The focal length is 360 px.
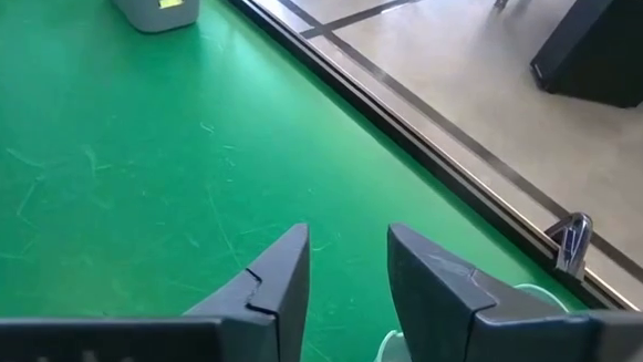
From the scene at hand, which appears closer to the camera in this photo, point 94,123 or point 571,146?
point 94,123

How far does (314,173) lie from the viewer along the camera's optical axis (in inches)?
14.84

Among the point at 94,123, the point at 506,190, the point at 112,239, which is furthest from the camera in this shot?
the point at 506,190

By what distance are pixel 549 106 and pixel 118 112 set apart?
238.8cm

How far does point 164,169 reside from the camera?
34.3 cm

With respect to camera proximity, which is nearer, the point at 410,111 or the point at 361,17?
the point at 410,111

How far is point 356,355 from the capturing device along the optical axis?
281 millimetres

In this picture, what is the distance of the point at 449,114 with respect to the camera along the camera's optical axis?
1928 mm

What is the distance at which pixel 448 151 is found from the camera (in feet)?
5.758

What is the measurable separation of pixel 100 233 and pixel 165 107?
0.154 meters

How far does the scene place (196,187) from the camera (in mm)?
339

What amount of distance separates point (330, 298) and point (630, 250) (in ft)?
6.130

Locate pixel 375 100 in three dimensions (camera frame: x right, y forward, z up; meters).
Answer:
(0.067, 0.439, 0.099)

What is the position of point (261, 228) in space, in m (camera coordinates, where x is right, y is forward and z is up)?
(-0.055, 0.329, -0.044)

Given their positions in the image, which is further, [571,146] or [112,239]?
[571,146]

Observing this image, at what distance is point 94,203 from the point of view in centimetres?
31.0

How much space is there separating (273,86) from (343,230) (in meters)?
0.207

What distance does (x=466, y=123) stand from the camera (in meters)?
1.906

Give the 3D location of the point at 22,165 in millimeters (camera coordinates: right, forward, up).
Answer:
(-269, 317, 14)

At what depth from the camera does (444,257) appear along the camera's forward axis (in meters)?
0.080

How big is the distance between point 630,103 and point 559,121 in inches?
21.95

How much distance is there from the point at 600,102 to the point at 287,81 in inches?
99.73

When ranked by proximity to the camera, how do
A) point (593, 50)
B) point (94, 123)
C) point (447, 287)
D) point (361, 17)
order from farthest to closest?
1. point (361, 17)
2. point (593, 50)
3. point (94, 123)
4. point (447, 287)
